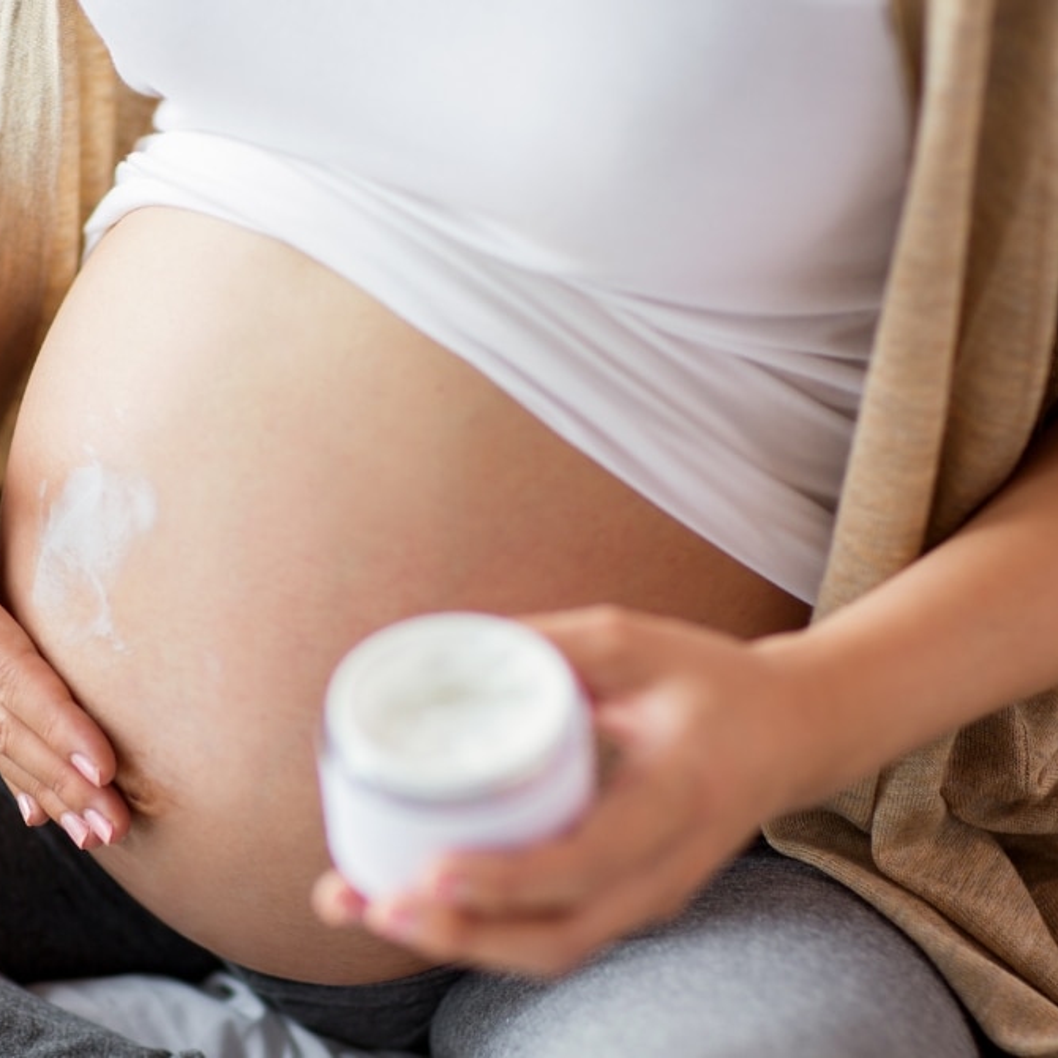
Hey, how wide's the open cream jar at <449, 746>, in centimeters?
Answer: 6.7
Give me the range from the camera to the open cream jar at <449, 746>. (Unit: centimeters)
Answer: 56.7
